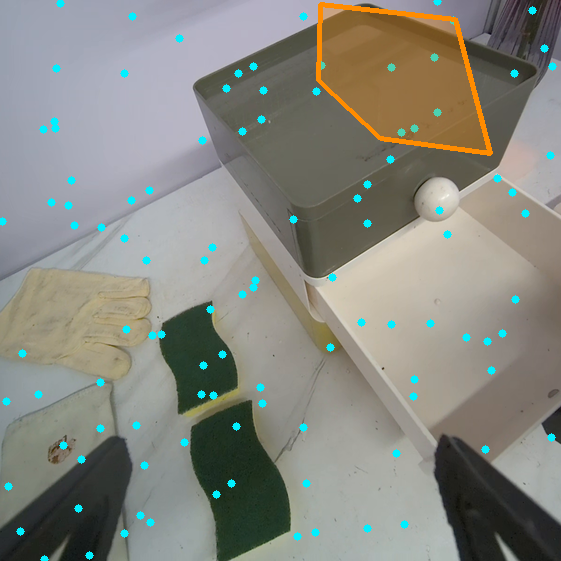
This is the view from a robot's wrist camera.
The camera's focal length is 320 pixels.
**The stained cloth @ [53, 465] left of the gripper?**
Yes

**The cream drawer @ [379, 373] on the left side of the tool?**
No

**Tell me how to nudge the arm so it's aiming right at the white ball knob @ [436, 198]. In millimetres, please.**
Right: 103 millimetres, then up: 34 millimetres

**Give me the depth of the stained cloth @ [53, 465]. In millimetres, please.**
~341 millimetres

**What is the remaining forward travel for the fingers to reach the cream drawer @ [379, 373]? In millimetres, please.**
~99 millimetres

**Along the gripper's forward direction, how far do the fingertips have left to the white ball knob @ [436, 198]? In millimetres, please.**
~152 millimetres

